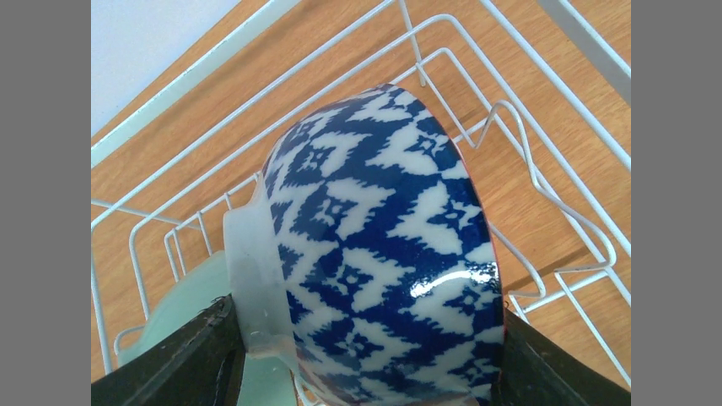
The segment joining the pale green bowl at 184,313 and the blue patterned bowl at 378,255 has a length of five inches.
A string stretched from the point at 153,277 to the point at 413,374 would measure twelve inches.
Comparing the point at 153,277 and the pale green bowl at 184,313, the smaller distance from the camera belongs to the pale green bowl at 184,313.
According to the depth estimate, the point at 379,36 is eleven inches from the camera.
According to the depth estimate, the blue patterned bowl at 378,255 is three inches from the camera.
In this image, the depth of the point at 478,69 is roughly nine inches.
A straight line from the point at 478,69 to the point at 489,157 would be three inches long.
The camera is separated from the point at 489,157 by nine inches.
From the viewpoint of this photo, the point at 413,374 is three inches away.
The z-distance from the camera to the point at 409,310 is three inches.
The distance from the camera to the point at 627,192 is eight inches.
